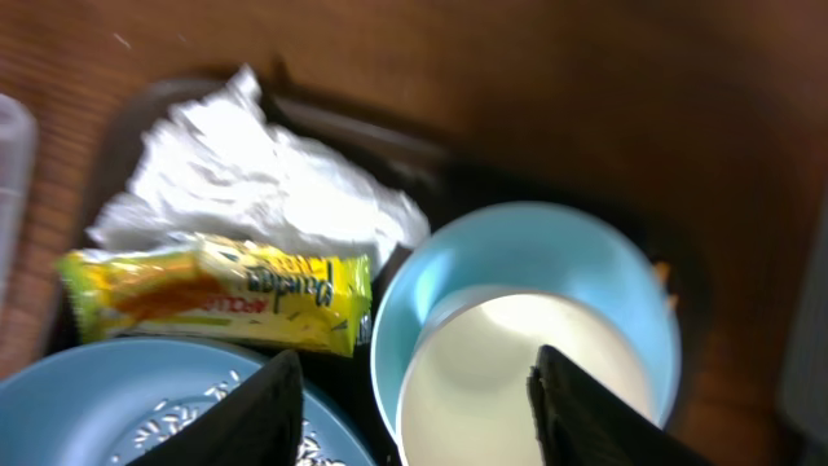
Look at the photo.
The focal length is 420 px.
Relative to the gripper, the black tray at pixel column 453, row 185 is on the right.
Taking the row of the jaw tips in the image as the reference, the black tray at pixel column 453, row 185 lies above it.
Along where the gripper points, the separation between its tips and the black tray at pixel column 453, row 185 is 13.1 cm.
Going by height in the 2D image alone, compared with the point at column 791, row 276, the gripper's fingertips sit lower.
